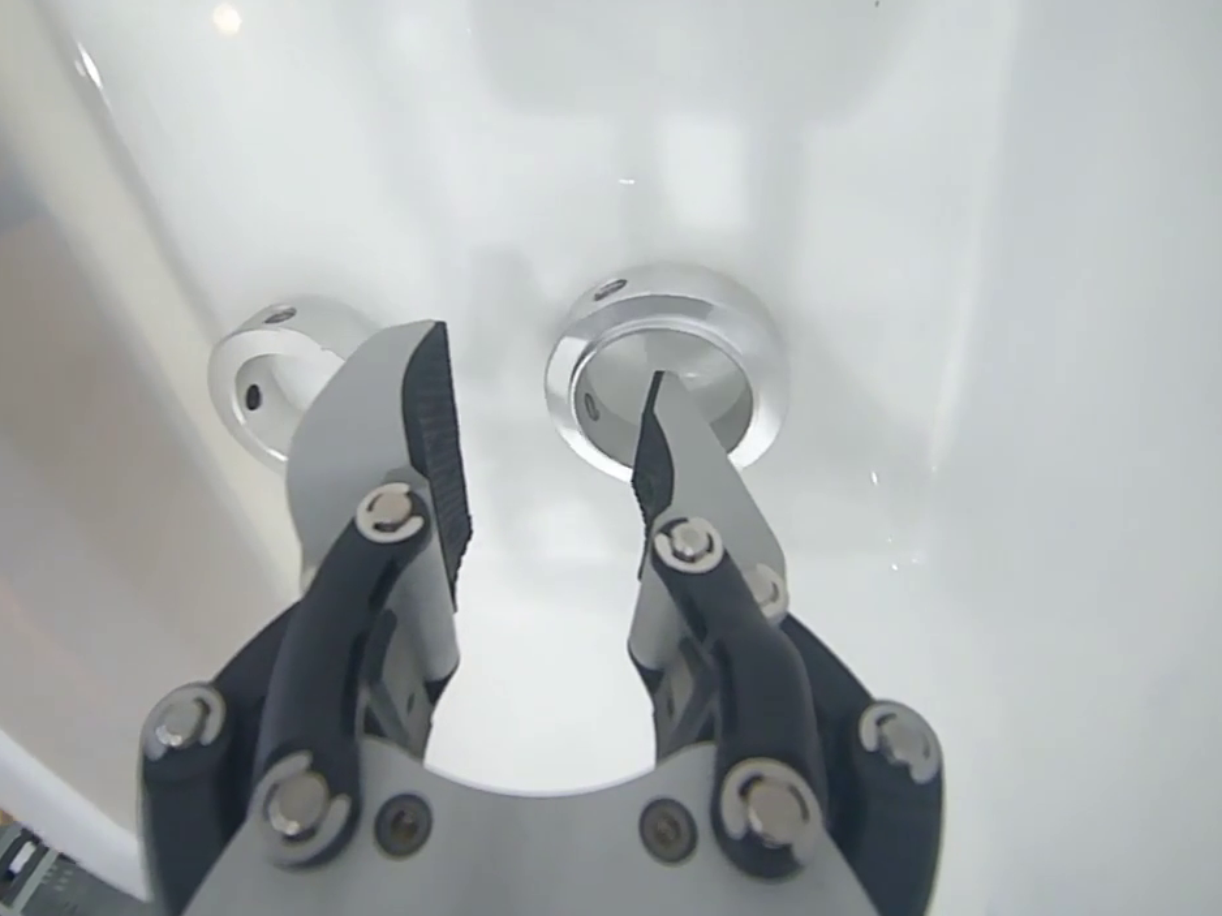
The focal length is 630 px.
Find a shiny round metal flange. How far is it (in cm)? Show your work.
Pixel: (691, 323)
Opposite edges: (545, 380), (785, 356)
Size in pixels = sqrt((785 - 545)**2 + (380 - 356)**2) = 241 px
Actual size ~ 4.7 cm
Depth = focal length * actual size / size in pixels = 630 * 4.7 / 241 = 12.3 cm
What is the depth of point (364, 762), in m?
0.064
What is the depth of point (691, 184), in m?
0.118
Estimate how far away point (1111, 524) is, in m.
0.133
